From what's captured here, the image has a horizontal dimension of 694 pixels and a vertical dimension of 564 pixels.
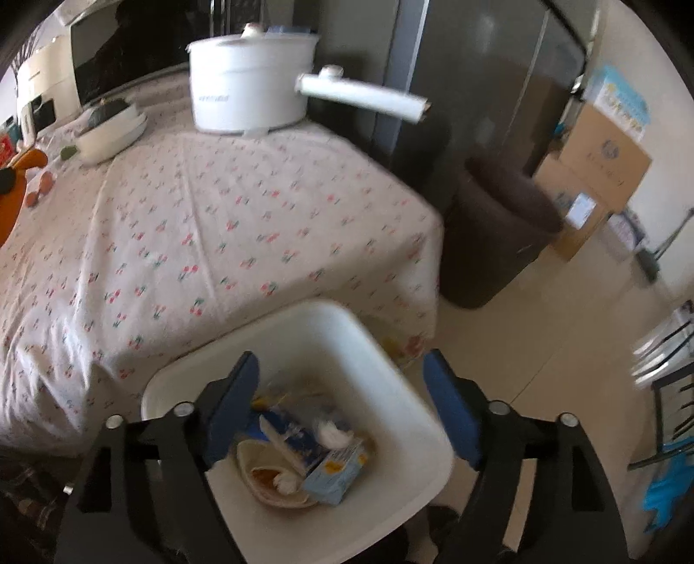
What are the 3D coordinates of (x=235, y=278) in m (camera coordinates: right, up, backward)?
(-0.082, 0.007, -0.196)

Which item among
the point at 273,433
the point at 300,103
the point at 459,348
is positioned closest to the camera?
the point at 273,433

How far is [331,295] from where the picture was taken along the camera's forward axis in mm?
272

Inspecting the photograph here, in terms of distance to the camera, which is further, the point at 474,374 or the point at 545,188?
the point at 545,188

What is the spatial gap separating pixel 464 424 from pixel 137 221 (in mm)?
326

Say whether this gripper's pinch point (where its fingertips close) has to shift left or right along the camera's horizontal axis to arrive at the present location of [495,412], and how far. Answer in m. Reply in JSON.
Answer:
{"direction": "right", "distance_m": 0.048}

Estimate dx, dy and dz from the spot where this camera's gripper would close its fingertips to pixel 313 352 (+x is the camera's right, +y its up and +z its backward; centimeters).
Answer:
(-3.6, -4.4, -19.4)

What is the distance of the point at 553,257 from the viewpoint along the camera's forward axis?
0.790 meters

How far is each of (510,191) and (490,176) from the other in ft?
0.204

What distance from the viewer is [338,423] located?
385 mm

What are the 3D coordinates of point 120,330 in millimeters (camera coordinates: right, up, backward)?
(-169, -33, -151)

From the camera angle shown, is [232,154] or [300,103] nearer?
[232,154]

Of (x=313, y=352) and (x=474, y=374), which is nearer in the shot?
(x=313, y=352)

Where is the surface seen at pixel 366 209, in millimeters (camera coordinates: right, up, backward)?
(26, 81, -270)

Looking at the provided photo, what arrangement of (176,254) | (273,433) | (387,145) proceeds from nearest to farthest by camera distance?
1. (176,254)
2. (273,433)
3. (387,145)

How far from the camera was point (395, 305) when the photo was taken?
335 millimetres

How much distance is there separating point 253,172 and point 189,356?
0.226 m

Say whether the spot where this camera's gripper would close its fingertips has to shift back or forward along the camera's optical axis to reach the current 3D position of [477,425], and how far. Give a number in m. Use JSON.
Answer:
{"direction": "back", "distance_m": 0.065}

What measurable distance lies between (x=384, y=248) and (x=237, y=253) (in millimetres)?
131

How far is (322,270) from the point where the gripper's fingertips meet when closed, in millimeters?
101

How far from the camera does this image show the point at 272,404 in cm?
37.2

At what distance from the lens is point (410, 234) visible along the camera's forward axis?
257 millimetres

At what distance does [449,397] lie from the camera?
0.084 meters

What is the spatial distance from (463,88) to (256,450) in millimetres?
733

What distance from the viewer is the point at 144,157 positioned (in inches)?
12.47

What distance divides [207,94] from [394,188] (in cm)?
33.1

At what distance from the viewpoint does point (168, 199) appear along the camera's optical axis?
0.252m
